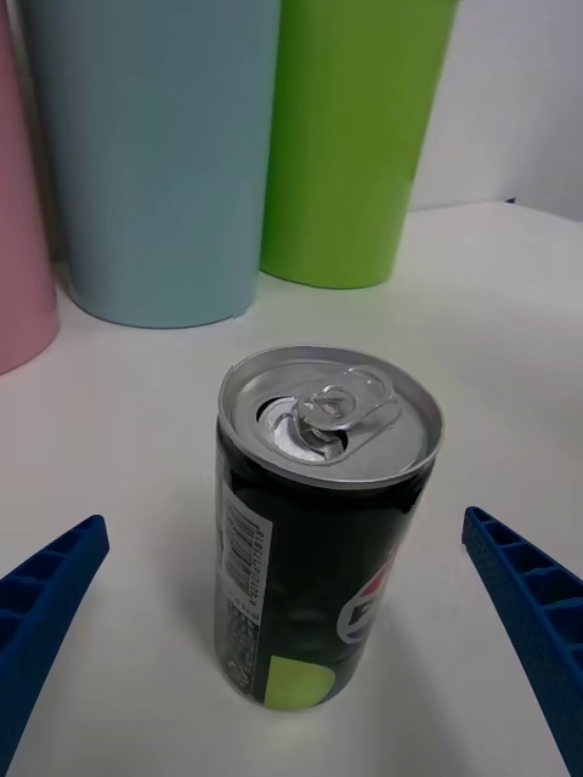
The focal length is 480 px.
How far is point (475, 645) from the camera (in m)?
0.170
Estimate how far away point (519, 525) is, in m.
0.219
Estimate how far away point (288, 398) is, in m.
0.114
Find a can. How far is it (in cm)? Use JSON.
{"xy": [318, 478], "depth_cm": 9.2}
